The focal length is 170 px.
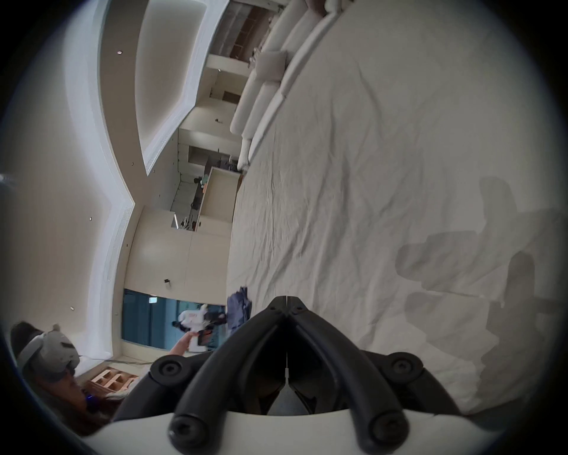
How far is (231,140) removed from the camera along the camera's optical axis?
458.7cm

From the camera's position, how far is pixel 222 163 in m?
5.320

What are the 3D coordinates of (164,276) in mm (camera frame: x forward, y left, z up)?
(2756, 2395, -977)

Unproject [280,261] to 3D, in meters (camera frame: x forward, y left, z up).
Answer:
(0.439, 0.009, -0.088)

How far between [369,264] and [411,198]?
0.101 metres

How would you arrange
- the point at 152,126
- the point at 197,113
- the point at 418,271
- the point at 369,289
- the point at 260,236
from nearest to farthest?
1. the point at 418,271
2. the point at 369,289
3. the point at 260,236
4. the point at 152,126
5. the point at 197,113

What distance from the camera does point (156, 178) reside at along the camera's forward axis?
3.479 meters

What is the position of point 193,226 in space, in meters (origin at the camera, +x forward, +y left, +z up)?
(3.587, 2.106, 0.028)

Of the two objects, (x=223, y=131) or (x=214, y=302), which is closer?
(x=214, y=302)

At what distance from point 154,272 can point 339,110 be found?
3799mm

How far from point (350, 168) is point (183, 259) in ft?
12.038

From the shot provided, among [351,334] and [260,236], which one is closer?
[351,334]

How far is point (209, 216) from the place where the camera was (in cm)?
391.6

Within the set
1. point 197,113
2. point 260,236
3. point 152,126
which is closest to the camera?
point 260,236

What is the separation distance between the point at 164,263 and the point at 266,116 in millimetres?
3266

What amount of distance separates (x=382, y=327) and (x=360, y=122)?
32.0cm

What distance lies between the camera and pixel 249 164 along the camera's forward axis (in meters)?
2.389

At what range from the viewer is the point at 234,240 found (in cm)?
118.2

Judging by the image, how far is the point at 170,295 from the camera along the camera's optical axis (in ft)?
8.787

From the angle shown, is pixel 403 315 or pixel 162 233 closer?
pixel 403 315

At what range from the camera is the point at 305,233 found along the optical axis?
1.162 ft

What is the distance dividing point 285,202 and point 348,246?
0.891 feet

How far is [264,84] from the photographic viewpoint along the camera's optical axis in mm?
1701
